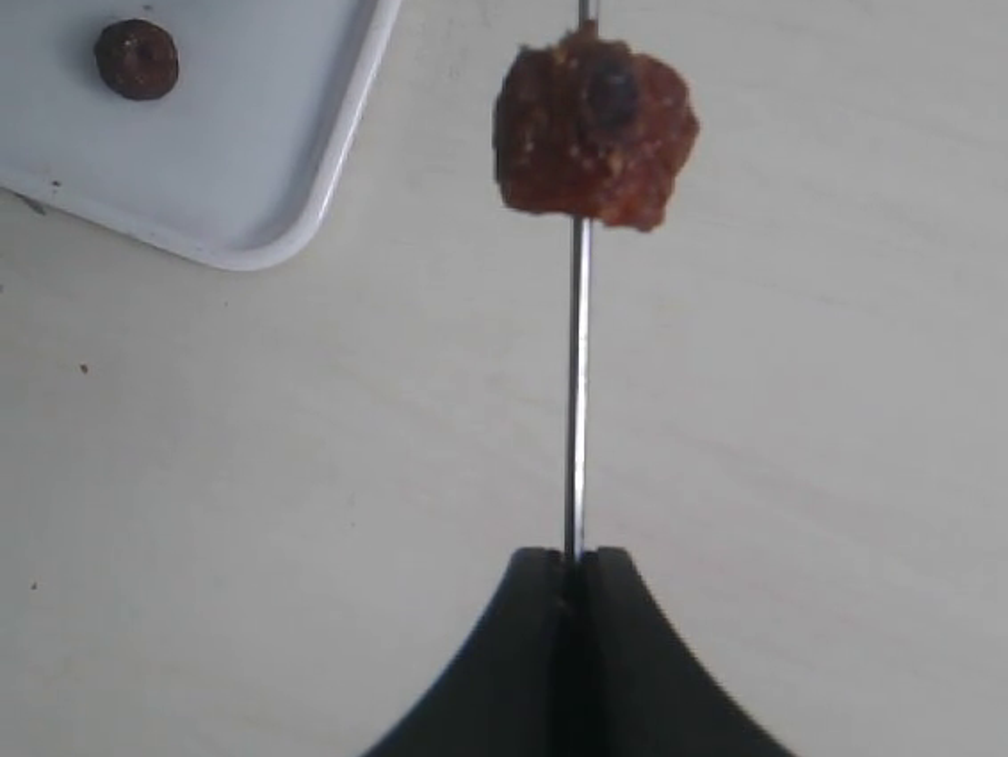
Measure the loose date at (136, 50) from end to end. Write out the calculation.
Actual span ~ 2.6 cm
Edges: (136, 20), (136, 100)
Apparent span = 100 - 20 = 80 px
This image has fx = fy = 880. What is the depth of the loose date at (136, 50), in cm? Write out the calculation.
Distance from the camera = focal length * actual span / apparent span = 880 * 2.6 / 80 = 28.6 cm
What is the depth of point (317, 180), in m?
0.289
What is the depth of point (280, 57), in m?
0.299
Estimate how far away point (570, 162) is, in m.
0.094
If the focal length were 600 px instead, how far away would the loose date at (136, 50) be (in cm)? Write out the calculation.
Distance from the camera = focal length * actual span / apparent span = 600 * 2.6 / 80 = 19.5 cm
